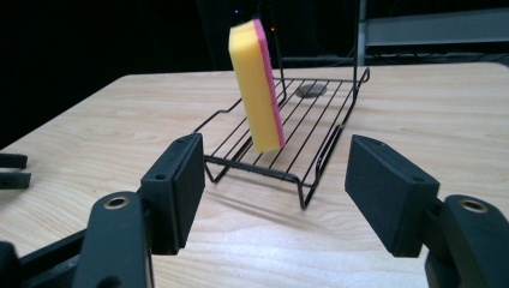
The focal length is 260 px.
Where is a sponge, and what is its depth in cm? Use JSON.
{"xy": [247, 49], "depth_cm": 20.1}
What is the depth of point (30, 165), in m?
0.434
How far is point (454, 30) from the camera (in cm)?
131.1
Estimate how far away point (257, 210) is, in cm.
25.2
